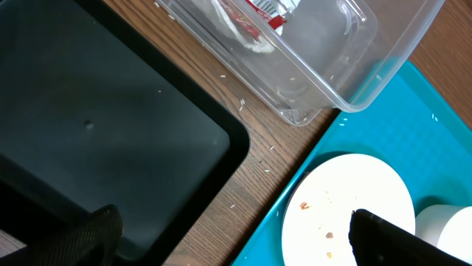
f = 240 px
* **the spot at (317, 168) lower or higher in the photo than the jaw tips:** Higher.
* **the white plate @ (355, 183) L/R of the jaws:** Right.
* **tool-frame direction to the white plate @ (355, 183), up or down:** Down.
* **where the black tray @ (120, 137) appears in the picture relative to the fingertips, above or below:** Above.
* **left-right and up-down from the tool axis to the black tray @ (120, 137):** 11.6 cm left, 3.7 cm down.
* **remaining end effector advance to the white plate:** 17.1 cm.
